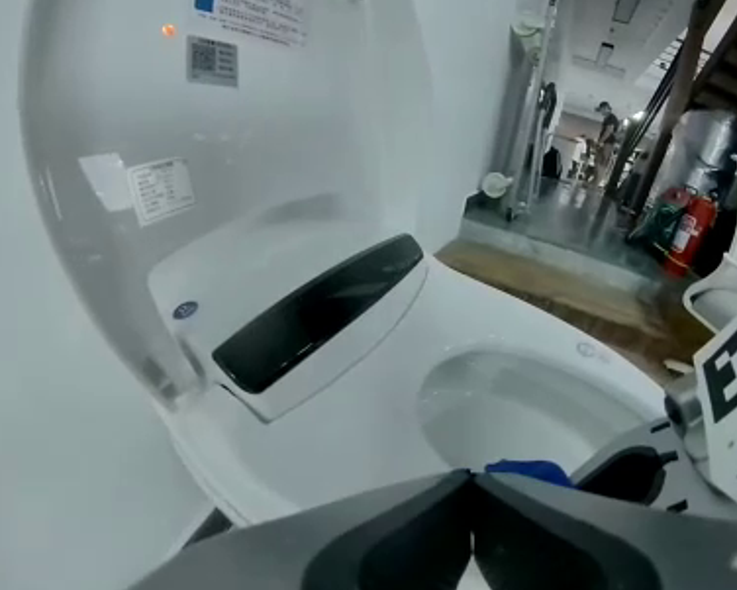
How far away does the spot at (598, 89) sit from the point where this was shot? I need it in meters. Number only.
3.21

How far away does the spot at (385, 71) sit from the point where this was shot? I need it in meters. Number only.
0.38

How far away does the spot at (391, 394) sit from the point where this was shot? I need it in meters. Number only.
0.26

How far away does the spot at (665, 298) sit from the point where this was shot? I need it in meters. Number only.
0.88

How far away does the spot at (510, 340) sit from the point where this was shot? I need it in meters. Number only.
0.36

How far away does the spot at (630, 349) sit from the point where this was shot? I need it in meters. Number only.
0.81

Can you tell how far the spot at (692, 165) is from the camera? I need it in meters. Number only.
1.15

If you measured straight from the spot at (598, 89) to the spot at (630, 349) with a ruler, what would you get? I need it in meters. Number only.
4.86

